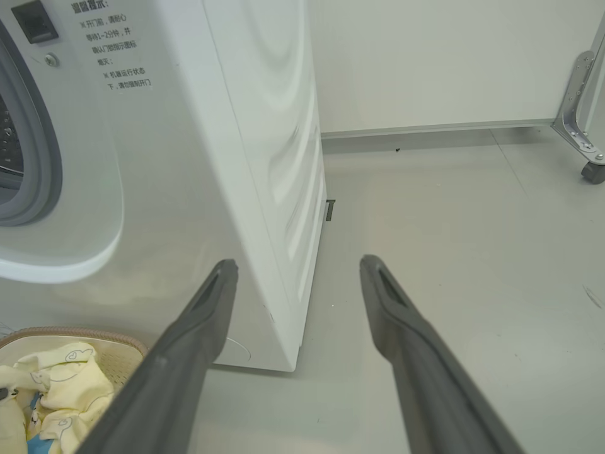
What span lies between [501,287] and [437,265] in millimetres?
108

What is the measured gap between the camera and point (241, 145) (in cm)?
25.0

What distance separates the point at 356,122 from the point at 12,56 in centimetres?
74.6

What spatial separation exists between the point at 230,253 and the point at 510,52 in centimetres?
79.1

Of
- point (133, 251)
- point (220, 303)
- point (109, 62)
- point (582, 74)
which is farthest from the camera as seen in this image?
point (582, 74)

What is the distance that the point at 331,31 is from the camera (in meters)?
0.702

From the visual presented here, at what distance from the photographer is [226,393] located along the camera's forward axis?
46.9 cm

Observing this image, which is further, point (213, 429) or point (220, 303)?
point (213, 429)

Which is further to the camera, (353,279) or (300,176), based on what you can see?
(353,279)

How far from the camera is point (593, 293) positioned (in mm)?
498

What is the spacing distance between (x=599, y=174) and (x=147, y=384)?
924 mm

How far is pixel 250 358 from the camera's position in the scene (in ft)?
1.420

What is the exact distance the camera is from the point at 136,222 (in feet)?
0.877

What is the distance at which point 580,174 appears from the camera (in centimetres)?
71.2

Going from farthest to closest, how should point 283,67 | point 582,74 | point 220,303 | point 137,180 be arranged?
point 582,74 > point 283,67 > point 137,180 > point 220,303

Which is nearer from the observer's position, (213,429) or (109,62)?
(109,62)

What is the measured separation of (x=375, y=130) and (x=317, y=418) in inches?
27.46

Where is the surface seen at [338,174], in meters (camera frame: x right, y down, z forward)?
(0.097, -0.145, 0.867)

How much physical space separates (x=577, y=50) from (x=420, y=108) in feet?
1.140

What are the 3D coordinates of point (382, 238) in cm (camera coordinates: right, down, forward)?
(16.6, 2.3, 66.0)

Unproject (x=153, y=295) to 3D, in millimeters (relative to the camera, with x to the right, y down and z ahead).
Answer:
(-168, 77, 352)

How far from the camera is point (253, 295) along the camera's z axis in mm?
318

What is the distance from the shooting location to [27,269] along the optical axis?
1.268 feet
